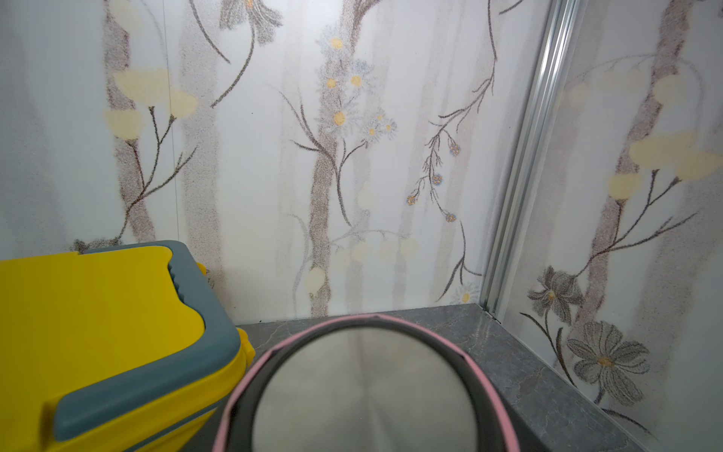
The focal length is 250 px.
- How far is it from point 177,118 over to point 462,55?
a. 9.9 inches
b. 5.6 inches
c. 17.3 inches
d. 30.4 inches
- c
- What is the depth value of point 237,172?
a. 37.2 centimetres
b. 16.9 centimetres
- a
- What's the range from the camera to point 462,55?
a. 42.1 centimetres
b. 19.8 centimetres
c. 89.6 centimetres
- a
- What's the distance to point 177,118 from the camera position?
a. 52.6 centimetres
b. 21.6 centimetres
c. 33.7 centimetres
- c
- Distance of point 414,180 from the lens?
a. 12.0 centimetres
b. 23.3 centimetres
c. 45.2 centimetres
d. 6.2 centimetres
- c
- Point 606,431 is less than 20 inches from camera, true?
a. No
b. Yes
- b
